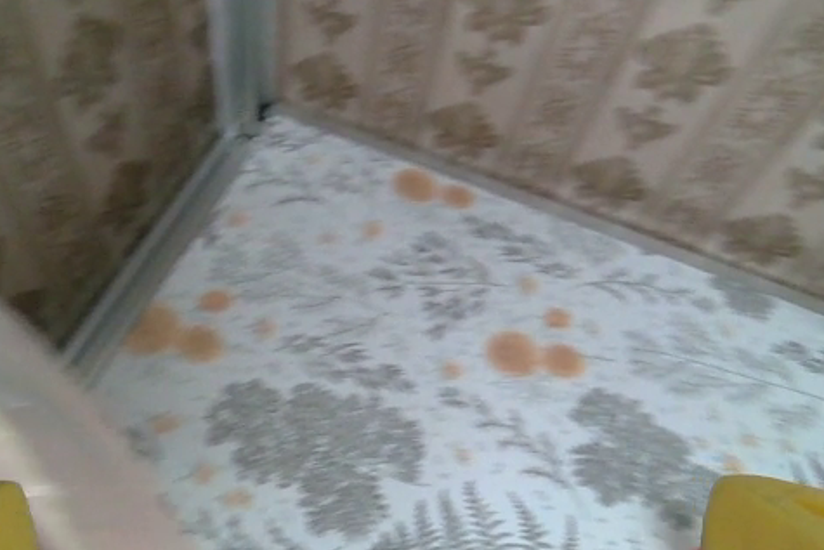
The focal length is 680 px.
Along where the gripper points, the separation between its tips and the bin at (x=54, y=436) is 59 millimetres.
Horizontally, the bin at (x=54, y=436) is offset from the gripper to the left.
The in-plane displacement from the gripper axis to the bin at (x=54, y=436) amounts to 75 millimetres left and 38 millimetres down.
